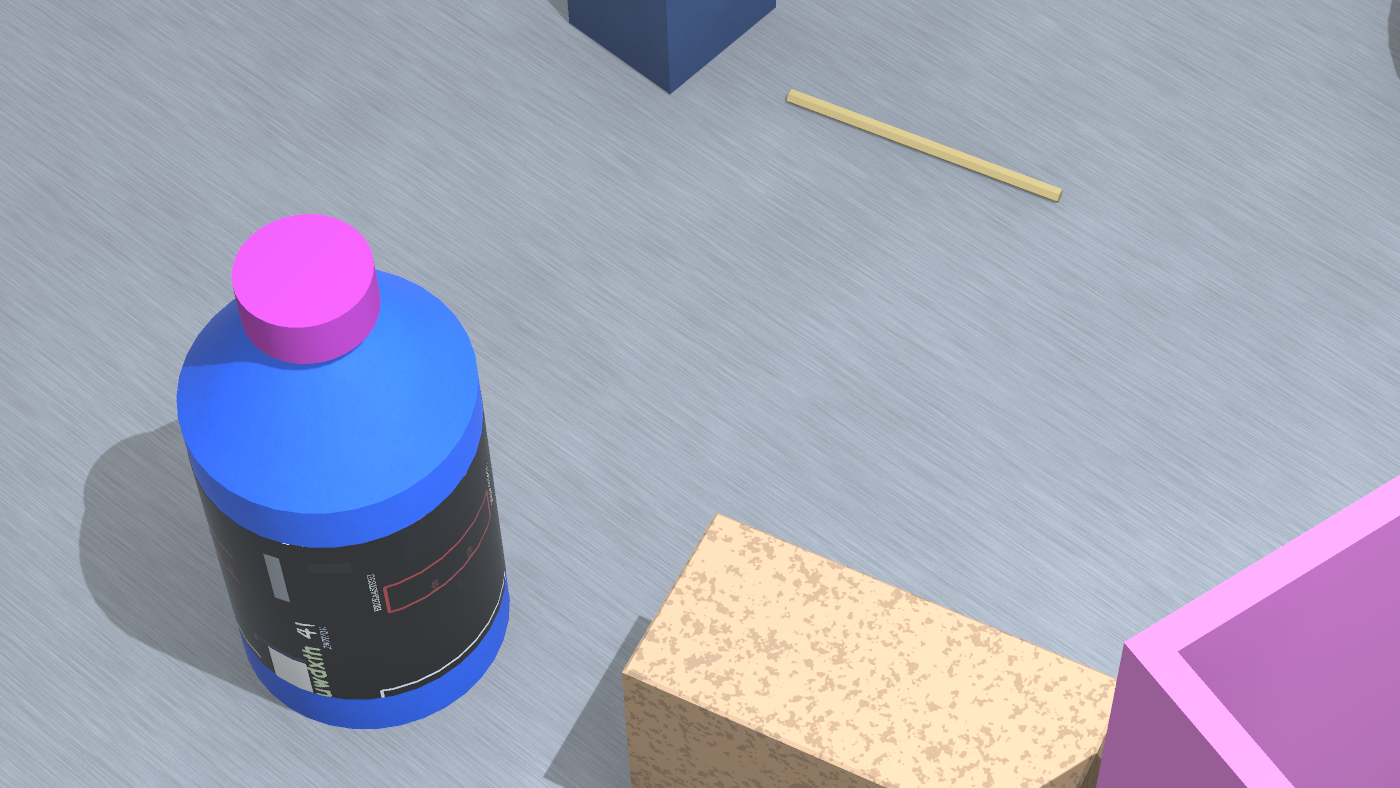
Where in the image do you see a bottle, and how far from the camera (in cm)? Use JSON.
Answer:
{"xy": [346, 480], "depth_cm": 64.4}

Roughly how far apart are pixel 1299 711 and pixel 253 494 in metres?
0.226

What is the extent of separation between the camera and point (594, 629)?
2.431ft

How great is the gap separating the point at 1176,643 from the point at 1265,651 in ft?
0.110

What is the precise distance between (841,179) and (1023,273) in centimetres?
5.8

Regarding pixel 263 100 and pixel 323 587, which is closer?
pixel 323 587

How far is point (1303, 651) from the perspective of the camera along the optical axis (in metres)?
0.579

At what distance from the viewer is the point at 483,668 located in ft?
2.402

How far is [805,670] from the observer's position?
650 millimetres

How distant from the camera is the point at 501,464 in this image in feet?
2.524

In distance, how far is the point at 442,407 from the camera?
0.654 m

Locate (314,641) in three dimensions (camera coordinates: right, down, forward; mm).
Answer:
(-89, 57, 693)

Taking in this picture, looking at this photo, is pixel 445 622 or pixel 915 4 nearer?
pixel 445 622

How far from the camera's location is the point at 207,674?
73.6cm

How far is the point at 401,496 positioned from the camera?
0.650 meters

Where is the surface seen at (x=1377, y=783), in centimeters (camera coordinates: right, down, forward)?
(15.2, 8.7, 67.1)

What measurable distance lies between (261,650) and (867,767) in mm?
161

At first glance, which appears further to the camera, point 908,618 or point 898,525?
point 898,525
